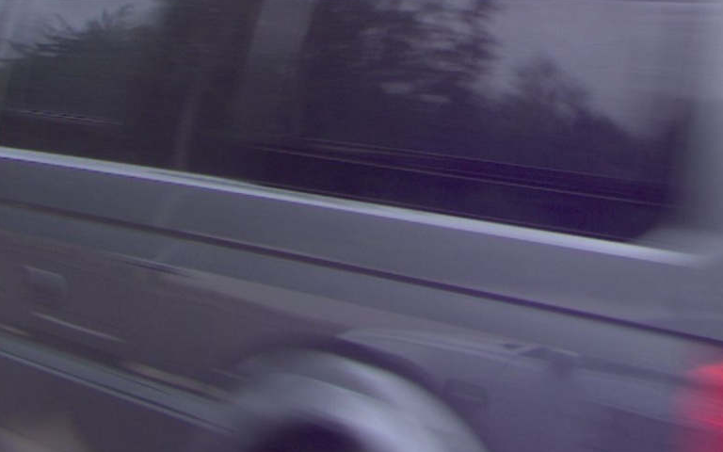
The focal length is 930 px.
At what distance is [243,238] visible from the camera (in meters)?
2.84

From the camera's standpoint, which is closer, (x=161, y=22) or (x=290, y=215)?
(x=290, y=215)

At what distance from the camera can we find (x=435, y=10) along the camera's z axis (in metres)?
2.52

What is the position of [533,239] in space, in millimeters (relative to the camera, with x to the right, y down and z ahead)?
(415, 34, 2236)

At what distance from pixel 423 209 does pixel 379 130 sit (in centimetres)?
24

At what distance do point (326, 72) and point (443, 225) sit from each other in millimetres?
584

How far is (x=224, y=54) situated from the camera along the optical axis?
3.09 meters

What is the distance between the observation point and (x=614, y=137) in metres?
2.06

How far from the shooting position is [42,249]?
360 centimetres

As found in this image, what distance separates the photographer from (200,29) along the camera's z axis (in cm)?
318

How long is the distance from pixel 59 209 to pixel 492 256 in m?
1.75

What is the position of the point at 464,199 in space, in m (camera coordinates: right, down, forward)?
(0.27, -0.07, 2.41)

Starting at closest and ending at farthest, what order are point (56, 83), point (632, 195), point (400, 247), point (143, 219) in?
point (632, 195), point (400, 247), point (143, 219), point (56, 83)

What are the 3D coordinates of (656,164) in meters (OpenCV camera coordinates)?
(0.64, -0.13, 1.96)

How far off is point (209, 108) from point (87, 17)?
0.89m

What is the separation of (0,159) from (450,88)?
2.03 metres

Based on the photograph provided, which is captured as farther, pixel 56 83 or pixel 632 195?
pixel 56 83

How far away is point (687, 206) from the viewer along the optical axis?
2035 millimetres

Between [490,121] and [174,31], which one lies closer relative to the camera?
[490,121]

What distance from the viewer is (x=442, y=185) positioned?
2.45 metres

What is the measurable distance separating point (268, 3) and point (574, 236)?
1330 mm

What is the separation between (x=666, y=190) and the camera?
2.06 metres

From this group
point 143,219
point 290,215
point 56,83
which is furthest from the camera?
point 56,83
